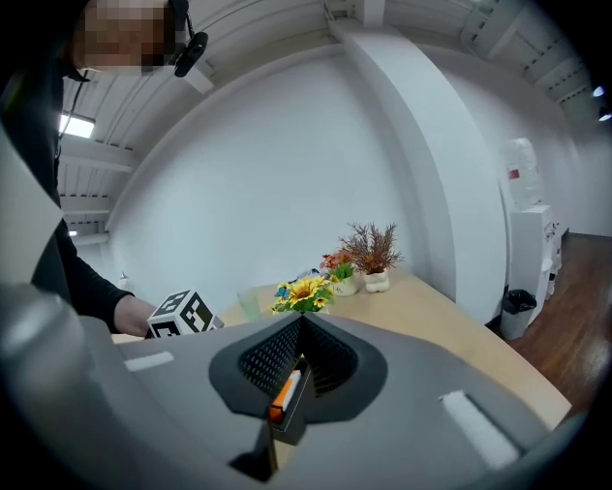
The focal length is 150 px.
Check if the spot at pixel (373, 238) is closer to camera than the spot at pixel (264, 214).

yep

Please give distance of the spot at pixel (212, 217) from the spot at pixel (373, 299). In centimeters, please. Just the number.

118.8

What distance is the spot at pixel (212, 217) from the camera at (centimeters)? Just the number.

102.4

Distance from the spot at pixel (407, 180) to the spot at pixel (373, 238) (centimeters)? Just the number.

61.3

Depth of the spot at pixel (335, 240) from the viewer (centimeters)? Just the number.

88.8

